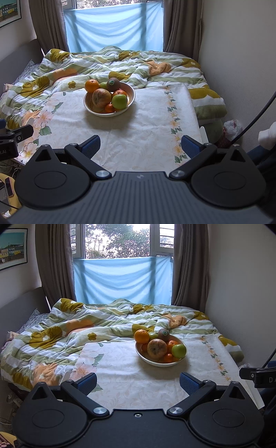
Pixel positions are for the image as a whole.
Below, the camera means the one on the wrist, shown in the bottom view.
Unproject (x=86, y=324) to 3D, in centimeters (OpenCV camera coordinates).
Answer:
(-42.6, -16.2, 99.0)

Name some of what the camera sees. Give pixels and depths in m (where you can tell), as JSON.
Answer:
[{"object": "kiwi", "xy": [163, 334], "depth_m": 0.474}, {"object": "big orange", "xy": [141, 336], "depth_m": 0.470}, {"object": "rumpled blanket", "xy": [69, 334], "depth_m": 0.921}, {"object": "window", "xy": [120, 239]}, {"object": "bowl", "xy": [161, 362]}, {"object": "large blotchy brown fruit", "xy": [156, 348], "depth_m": 0.426}]

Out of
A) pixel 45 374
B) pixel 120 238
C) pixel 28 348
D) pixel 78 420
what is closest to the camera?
pixel 78 420

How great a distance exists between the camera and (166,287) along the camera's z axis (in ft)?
5.160

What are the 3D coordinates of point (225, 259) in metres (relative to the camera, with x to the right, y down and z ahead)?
(0.853, -0.836, 0.829)

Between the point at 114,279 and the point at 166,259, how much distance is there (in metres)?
0.719

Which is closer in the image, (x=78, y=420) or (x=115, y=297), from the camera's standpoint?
(x=78, y=420)

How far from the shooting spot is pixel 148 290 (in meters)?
1.585

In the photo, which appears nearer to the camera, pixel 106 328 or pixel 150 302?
pixel 106 328

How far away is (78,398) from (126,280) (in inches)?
65.53

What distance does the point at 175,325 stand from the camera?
3.407 ft

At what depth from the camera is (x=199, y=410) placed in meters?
0.057

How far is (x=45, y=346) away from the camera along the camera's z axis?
0.809 metres

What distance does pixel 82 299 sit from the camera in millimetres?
1585

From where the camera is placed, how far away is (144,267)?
55.21 inches

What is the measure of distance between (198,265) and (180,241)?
0.357 m

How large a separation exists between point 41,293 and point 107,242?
1.069m

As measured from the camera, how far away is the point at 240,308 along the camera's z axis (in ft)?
2.622
